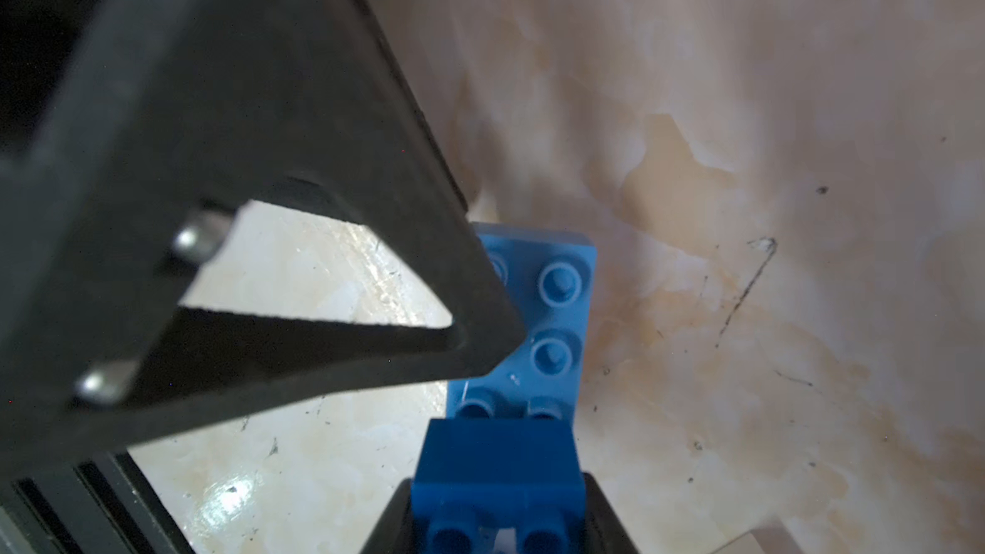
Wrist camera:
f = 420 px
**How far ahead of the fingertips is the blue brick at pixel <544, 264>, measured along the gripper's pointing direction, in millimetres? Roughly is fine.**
22 mm

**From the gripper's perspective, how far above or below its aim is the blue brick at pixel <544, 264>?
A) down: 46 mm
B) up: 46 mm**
B

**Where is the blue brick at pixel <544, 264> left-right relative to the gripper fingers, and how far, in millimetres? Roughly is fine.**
right: 9 mm

